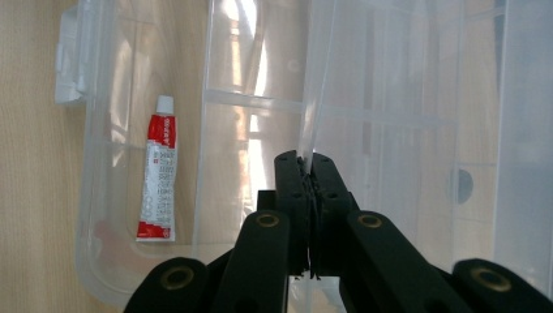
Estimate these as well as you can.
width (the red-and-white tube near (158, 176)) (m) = 0.03
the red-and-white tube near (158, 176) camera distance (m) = 0.26
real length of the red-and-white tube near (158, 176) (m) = 0.14
